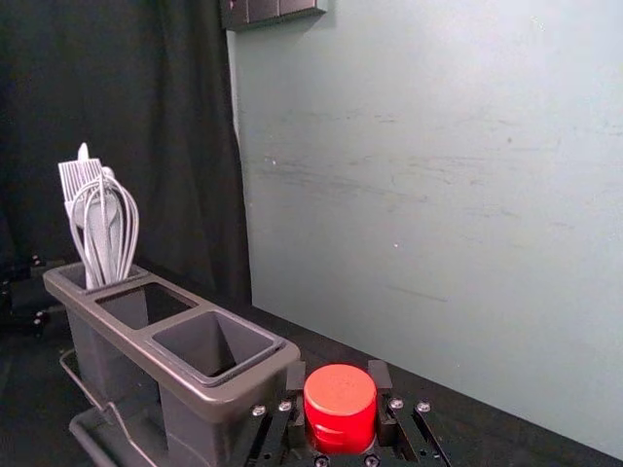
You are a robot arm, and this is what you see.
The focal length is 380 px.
Estimate the camera's range to point <318, 219>. Round it. -> Roughly 34 in.
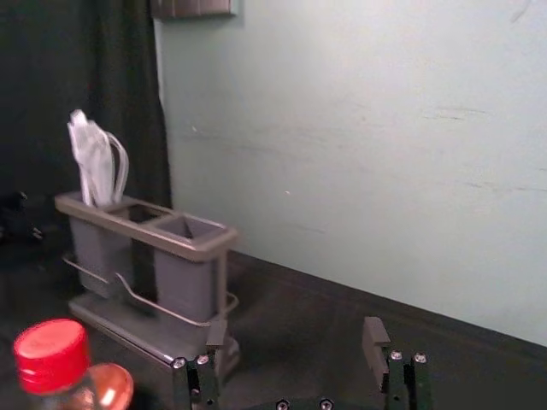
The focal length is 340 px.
Estimate the camera's range to point <430, 148>. Round it. -> Roughly 27 in.
